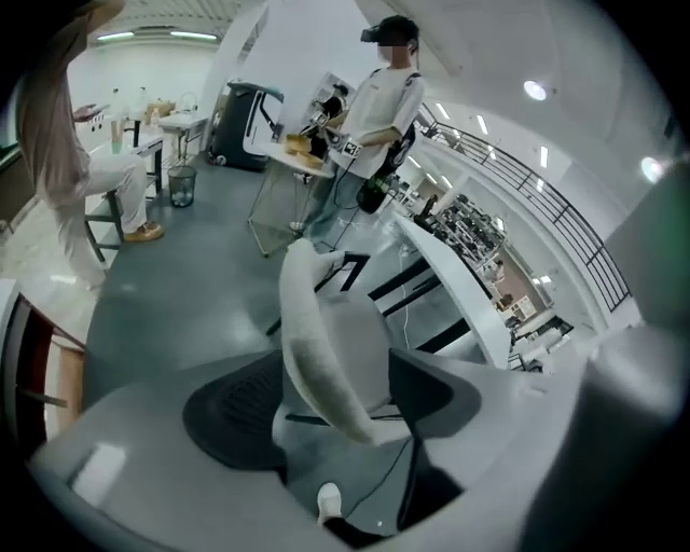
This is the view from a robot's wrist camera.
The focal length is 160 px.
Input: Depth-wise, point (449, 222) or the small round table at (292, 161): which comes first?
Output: The small round table at (292, 161).
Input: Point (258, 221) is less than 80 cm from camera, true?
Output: No.
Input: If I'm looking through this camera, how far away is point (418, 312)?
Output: It's roughly 170.8 cm from the lens.
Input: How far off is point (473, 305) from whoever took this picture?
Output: Somewhere near 48.8 cm.
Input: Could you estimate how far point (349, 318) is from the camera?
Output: Roughly 58.3 cm.
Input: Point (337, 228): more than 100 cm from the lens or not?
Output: Yes.
